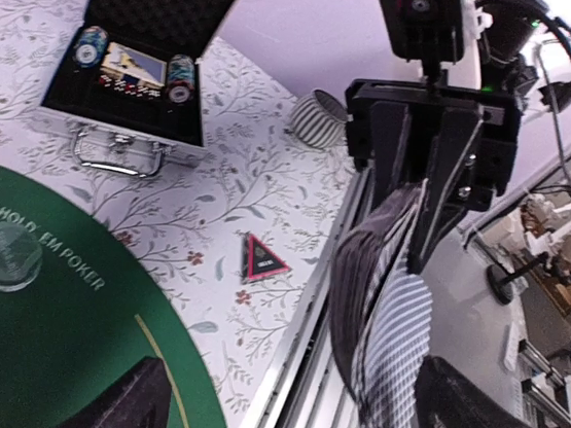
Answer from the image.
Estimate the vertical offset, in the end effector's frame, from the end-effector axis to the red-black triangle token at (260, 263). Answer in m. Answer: The gripper should go 0.136 m down.
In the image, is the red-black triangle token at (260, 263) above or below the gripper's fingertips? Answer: The red-black triangle token at (260, 263) appears above the gripper's fingertips in the image.
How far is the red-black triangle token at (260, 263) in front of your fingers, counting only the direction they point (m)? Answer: Roughly 0.246 m.
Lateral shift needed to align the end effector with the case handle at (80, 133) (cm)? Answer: It comes to 21.8 cm to the left.
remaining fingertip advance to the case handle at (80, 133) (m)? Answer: Around 0.248 m forward.
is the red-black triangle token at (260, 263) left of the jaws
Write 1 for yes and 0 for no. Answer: 1
